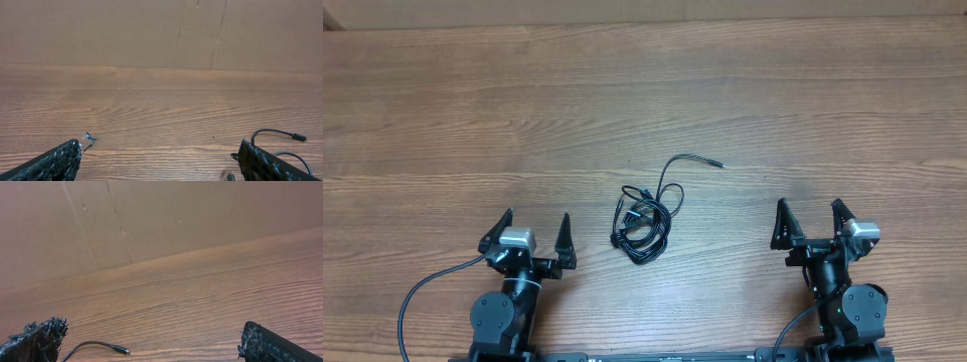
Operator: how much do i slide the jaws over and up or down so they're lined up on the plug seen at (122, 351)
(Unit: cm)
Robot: 5.4 cm left and 19.7 cm down.
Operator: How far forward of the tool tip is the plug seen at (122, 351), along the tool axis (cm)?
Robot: ~15.0 cm.
